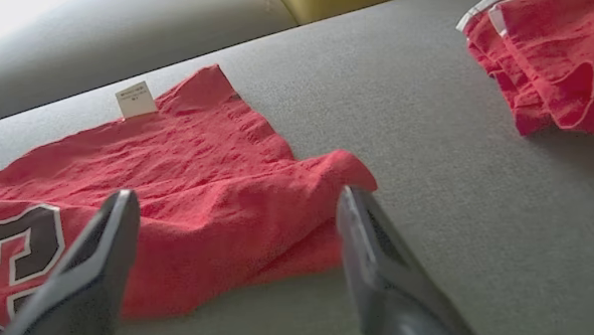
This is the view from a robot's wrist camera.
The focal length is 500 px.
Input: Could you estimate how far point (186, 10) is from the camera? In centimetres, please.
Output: roughly 66.8cm
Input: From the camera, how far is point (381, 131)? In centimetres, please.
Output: roughly 30.0cm
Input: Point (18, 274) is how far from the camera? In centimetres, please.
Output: roughly 22.4cm
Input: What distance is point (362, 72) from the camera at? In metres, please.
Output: roughly 0.361m
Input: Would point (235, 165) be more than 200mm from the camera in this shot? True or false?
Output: true
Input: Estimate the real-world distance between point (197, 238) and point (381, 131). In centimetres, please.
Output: roughly 13.3cm
